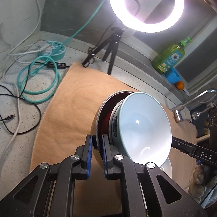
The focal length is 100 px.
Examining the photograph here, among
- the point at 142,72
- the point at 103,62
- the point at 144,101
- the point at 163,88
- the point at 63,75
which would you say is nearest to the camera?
the point at 144,101

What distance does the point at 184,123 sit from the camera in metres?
0.525

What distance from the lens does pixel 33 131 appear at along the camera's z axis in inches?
7.76

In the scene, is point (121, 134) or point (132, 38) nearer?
point (121, 134)

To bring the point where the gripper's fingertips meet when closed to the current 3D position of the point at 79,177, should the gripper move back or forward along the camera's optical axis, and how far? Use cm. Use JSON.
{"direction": "back", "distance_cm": 6.8}

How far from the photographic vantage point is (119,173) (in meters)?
0.064

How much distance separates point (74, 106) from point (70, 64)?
0.203 metres

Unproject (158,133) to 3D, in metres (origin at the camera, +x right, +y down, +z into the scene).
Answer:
(0.081, 0.039, 0.148)

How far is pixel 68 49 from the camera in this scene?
37.9cm

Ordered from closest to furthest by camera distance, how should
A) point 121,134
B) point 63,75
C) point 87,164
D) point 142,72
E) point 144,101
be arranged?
point 87,164 → point 121,134 → point 144,101 → point 63,75 → point 142,72

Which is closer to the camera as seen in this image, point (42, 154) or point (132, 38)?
point (42, 154)

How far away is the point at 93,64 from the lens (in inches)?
15.73

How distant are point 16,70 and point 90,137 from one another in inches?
13.89

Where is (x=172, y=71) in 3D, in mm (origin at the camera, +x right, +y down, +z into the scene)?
(374, -214, 484)

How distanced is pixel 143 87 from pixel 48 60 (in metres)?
0.449

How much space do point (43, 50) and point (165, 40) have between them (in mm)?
601

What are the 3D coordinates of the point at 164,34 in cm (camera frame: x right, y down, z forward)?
(32.2, -40.1, 39.2)

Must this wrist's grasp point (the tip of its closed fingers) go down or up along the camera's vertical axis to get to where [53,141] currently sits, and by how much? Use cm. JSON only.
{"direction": "down", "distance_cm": 3.1}

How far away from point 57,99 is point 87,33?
32.3cm

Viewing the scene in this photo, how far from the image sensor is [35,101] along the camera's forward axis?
22.2 cm

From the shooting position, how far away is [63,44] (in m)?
0.276

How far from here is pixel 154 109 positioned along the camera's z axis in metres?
0.153

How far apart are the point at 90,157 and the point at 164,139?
0.124 metres

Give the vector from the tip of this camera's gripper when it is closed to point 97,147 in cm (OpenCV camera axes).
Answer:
(0.2, 0.7, -1.9)

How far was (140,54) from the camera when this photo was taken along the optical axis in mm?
490

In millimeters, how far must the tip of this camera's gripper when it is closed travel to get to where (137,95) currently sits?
77

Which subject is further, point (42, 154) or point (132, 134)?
point (42, 154)
